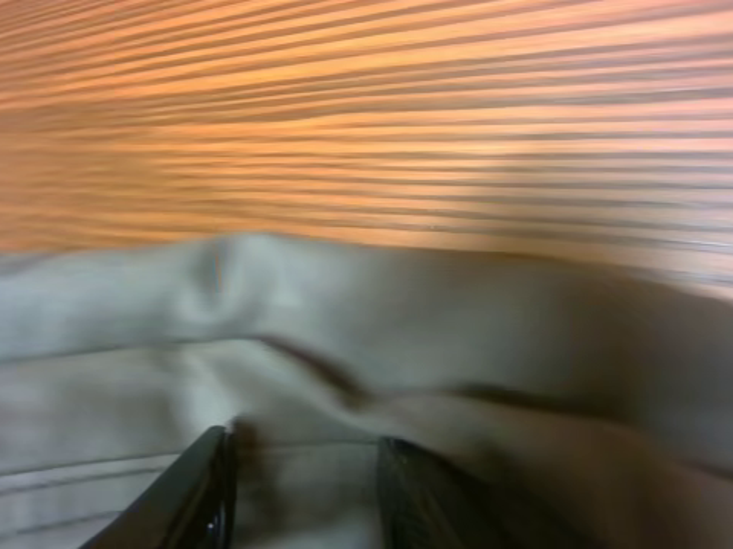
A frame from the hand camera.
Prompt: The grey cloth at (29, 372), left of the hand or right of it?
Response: That's left.

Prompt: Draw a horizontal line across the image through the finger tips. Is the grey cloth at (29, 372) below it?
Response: No.

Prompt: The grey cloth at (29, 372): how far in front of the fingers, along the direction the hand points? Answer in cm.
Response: Around 5 centimetres to go.

